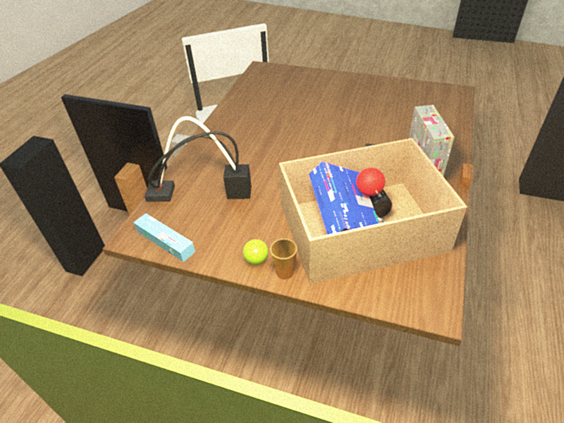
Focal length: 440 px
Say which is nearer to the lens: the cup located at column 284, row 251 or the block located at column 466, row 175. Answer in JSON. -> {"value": "cup"}
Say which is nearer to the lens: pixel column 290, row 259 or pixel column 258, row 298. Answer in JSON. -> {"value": "pixel column 290, row 259"}
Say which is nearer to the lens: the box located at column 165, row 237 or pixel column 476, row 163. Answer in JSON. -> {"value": "box located at column 165, row 237"}
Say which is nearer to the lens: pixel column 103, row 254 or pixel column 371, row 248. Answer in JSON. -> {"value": "pixel column 371, row 248"}
